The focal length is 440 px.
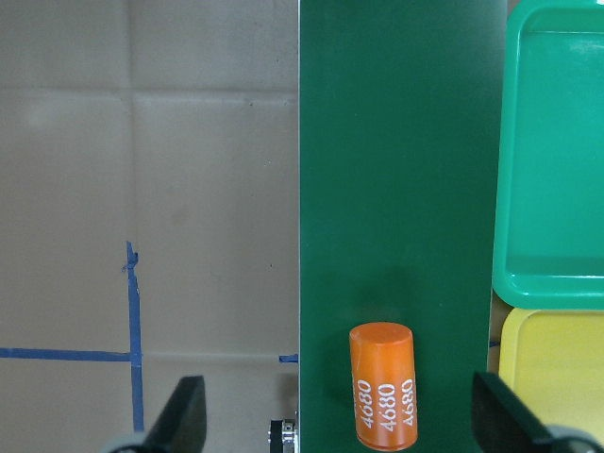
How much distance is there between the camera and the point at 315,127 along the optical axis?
32.1 centimetres

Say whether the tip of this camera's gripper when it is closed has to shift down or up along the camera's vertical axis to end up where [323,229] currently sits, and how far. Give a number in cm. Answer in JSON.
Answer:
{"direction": "up", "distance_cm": 5.5}

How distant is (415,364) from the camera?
0.346m

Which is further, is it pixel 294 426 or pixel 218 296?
pixel 218 296

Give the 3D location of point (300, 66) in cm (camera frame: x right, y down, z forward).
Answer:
(-0.2, -11.5, 31.6)

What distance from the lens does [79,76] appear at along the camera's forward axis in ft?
1.282

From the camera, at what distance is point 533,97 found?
386 millimetres

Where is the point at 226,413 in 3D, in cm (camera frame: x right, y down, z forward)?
(-7.5, 18.3, 43.0)

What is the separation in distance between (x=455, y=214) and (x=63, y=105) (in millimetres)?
351

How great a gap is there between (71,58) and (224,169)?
16.6 centimetres

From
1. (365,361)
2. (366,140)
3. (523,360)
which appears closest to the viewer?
(365,361)

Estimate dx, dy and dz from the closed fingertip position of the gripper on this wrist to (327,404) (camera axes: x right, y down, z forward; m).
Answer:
(0.007, 0.084, 0.189)

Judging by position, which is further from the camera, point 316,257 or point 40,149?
point 40,149

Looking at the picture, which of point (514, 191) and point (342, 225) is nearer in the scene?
point (342, 225)

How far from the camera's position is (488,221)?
33.1cm

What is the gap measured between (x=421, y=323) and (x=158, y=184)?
0.850 feet

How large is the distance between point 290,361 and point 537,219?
0.265 meters

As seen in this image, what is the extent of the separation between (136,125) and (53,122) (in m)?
0.076

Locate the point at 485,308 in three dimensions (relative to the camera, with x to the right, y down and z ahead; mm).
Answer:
(140, 63, 339)

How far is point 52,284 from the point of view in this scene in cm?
41.5

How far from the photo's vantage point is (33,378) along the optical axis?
428 mm

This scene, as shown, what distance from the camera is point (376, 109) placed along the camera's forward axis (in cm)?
32.0

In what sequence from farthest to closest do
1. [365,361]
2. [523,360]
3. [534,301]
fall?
[523,360] → [534,301] → [365,361]

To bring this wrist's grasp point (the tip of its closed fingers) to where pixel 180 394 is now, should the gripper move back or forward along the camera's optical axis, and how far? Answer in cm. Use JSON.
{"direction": "back", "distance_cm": 2.9}

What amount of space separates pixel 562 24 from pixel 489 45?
11.0 centimetres

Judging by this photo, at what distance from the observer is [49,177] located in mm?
403

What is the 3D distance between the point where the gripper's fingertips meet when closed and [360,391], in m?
0.149
